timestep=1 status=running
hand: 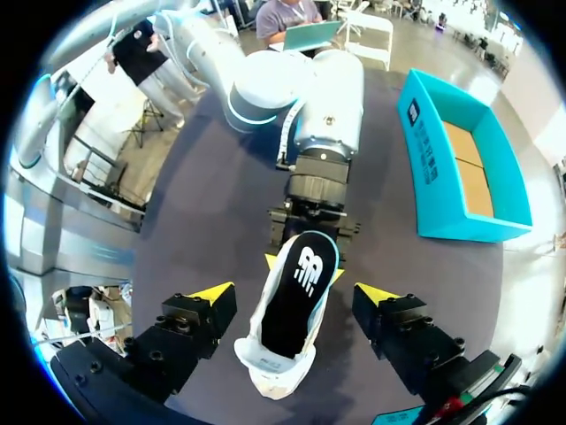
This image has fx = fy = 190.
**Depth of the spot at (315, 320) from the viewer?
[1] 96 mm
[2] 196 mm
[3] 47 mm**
[2]

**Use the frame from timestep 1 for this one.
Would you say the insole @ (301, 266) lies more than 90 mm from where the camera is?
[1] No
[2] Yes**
[2]

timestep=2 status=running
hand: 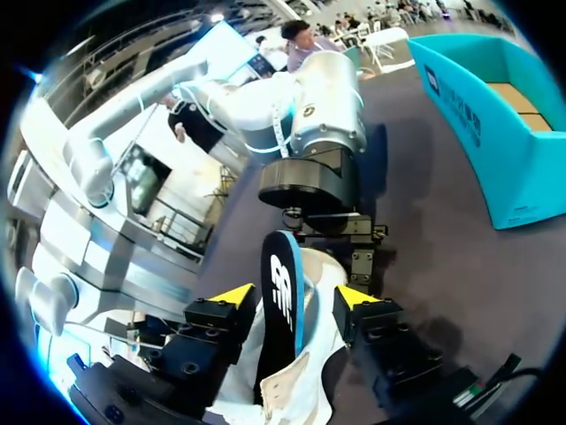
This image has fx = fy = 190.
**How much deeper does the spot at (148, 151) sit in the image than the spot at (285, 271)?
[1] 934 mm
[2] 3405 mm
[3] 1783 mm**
[3]

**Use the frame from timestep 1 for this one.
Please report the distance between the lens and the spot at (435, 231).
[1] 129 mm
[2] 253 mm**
[2]

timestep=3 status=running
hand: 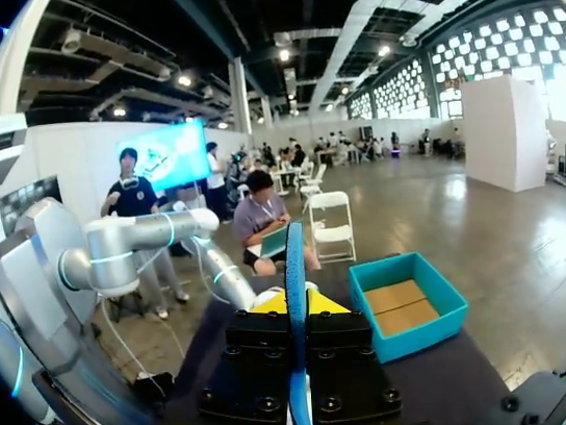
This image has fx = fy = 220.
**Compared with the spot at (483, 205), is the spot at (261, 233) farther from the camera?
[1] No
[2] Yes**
[1]

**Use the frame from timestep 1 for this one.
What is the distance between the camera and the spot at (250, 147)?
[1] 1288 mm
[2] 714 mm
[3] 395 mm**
[3]

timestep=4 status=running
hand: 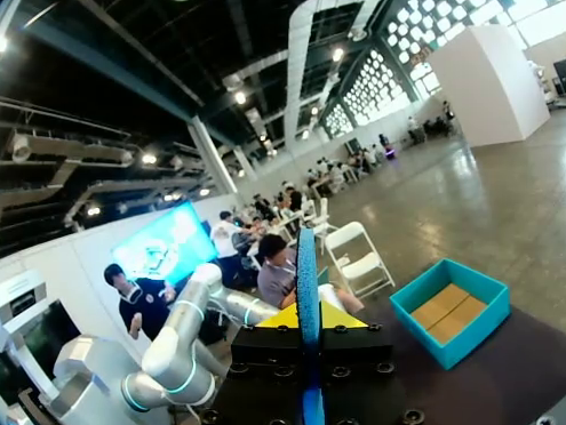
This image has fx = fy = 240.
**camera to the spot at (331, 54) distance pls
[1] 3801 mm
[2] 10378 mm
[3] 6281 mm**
[3]

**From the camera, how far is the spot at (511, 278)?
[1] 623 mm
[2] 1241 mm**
[2]

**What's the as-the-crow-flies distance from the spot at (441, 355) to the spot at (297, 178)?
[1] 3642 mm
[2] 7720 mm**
[2]

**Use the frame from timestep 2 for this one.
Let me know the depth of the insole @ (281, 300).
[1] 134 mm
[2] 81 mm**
[1]

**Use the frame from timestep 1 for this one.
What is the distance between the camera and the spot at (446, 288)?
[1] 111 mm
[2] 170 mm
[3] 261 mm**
[3]

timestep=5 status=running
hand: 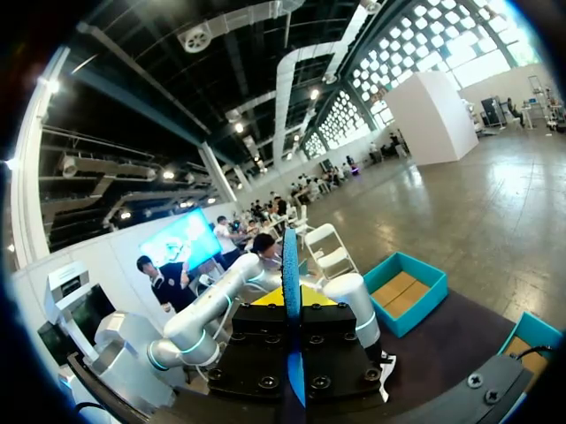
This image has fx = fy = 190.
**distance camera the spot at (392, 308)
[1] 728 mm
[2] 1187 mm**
[1]

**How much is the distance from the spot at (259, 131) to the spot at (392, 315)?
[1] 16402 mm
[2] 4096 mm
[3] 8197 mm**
[3]

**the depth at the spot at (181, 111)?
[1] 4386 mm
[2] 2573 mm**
[1]

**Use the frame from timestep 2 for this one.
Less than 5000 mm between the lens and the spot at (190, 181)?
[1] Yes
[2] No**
[1]

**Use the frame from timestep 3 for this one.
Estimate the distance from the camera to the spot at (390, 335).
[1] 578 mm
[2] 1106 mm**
[1]

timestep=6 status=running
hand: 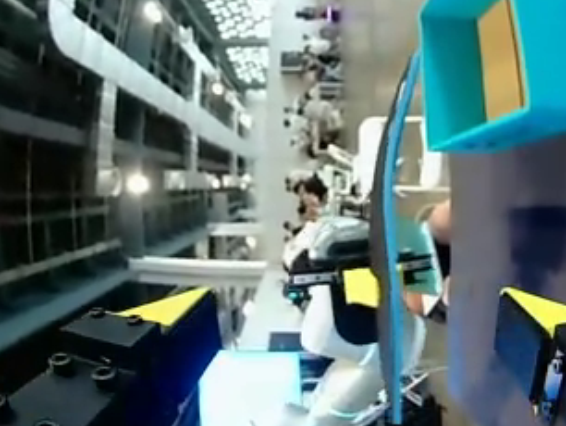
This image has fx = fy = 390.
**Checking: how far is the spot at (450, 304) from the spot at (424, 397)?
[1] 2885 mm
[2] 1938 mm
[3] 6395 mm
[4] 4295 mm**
[1]

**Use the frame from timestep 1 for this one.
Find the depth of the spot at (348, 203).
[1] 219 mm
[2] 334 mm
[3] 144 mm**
[2]

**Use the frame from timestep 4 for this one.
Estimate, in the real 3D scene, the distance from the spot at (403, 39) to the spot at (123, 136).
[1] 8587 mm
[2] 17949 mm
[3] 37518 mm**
[1]

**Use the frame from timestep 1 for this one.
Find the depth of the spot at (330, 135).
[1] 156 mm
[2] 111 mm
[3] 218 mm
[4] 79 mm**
[3]

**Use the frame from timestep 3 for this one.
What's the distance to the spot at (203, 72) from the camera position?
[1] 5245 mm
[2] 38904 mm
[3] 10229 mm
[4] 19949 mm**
[1]

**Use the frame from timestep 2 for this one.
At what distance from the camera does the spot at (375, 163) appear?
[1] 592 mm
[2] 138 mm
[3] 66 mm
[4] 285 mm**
[4]

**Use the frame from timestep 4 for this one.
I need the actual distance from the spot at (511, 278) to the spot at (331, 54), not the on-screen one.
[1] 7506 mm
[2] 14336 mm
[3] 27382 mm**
[1]

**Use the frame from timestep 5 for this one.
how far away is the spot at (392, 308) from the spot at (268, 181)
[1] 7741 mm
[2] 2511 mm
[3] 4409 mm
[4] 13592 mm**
[1]

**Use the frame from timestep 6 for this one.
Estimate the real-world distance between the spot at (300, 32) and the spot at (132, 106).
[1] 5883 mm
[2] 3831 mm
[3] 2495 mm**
[2]

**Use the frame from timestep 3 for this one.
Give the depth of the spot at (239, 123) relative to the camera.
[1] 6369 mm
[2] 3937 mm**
[1]

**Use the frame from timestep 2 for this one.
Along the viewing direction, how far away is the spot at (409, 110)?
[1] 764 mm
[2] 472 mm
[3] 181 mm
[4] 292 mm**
[4]

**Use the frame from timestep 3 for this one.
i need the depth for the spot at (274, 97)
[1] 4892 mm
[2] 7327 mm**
[2]

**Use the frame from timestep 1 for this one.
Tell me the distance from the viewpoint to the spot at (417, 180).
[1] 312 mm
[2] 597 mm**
[1]

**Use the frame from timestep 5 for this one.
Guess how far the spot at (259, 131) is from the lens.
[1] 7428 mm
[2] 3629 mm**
[1]

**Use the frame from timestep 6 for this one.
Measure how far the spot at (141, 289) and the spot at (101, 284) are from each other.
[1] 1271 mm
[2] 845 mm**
[1]

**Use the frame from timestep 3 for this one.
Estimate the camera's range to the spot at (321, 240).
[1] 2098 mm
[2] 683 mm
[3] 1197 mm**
[1]

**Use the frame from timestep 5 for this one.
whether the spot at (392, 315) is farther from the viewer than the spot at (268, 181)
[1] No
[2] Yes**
[1]

